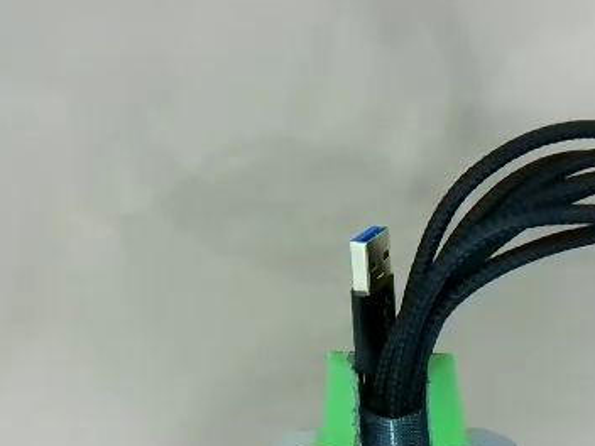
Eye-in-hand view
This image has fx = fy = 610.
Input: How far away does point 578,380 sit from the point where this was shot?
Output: 263 mm
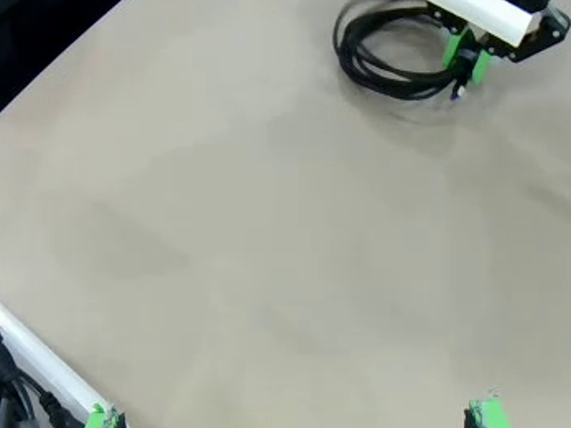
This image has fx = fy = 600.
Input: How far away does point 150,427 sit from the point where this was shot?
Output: 392 mm
